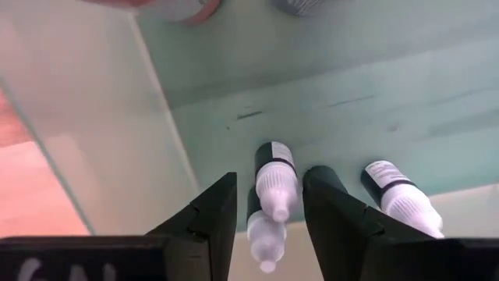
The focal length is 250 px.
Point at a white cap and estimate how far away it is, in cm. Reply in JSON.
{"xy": [266, 230], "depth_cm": 10.0}
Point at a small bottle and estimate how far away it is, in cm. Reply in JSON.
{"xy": [401, 200], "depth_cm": 10.4}
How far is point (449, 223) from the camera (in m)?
0.146
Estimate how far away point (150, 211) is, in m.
0.149
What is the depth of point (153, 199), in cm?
14.6
